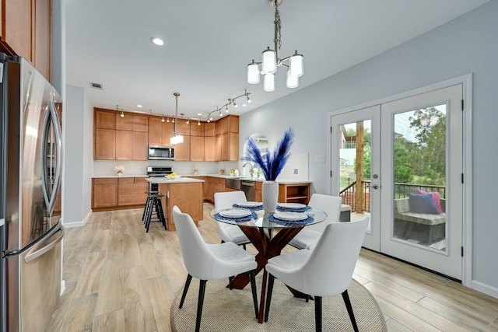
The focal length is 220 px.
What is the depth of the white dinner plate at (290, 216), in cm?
178.1
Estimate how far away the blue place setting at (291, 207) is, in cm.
217.0
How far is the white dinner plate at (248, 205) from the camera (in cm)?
226.8
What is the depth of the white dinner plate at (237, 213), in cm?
183.0
